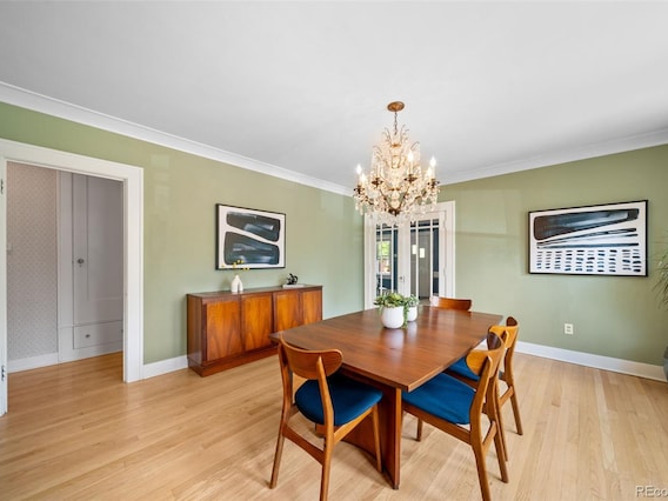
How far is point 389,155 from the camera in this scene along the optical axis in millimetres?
2422

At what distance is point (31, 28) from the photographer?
5.12 ft

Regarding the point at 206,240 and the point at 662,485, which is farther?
the point at 206,240

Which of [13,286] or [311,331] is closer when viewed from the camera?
[311,331]

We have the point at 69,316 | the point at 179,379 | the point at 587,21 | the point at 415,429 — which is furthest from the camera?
the point at 69,316

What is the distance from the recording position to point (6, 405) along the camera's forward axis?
7.06 ft

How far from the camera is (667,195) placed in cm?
276

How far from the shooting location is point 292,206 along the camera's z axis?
4088 mm

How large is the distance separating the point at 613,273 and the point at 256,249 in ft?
13.3

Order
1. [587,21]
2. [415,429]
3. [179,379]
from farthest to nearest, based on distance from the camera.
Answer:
[179,379] → [415,429] → [587,21]

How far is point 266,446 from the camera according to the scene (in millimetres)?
1827

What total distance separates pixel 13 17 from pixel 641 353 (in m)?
5.50

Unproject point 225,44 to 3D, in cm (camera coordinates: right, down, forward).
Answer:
(-64, -121, 165)

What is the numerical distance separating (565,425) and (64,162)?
4408mm

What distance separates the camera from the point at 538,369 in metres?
3.03

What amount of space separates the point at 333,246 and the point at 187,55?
10.8ft

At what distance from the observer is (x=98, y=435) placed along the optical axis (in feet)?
6.30

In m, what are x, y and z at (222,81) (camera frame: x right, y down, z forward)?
(-0.79, -1.20, 2.00)

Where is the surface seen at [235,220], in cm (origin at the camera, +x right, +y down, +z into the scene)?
(-120, -37, 343)

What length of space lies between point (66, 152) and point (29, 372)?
7.67 feet

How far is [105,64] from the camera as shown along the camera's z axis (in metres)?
1.83

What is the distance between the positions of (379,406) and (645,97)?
3.04 meters

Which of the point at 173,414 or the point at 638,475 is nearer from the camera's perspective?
the point at 638,475
